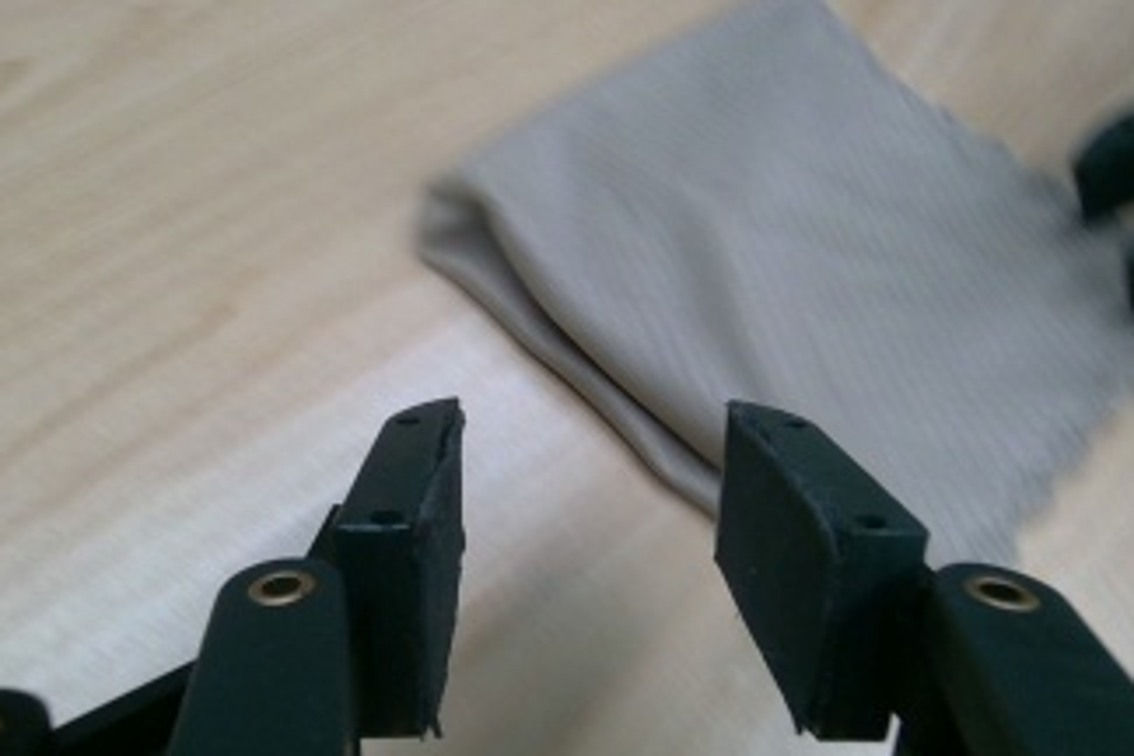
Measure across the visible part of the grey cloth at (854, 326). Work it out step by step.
True span: about 13.1 cm
Edges: (558, 102), (1052, 476)
Span in the image = sqrt((1052 - 558)^2 + (476 - 102)^2) = 620 px
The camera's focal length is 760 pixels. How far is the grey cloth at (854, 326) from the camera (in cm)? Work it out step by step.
Depth = focal length * true span / span in the image = 760 * 13.1 / 620 = 16.1 cm
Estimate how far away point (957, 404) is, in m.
0.15
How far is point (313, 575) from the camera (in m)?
0.07
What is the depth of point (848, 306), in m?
0.16
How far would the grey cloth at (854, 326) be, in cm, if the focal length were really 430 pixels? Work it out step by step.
Depth = focal length * true span / span in the image = 430 * 13.1 / 620 = 9.1 cm
